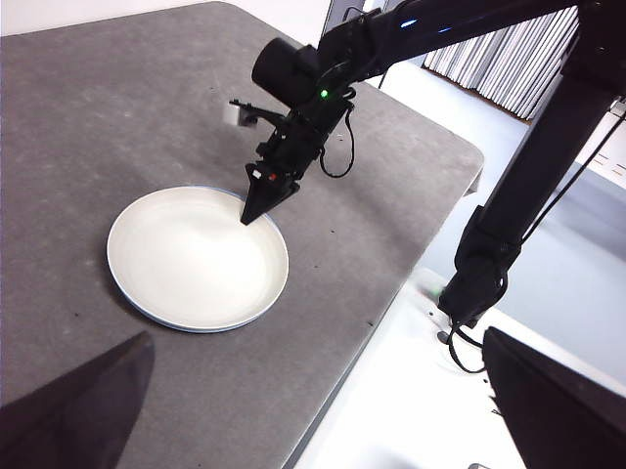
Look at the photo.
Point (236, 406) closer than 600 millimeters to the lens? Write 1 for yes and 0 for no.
1

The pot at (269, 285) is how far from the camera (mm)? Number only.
not found

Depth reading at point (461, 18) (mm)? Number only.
444

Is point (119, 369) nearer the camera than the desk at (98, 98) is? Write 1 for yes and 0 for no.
1

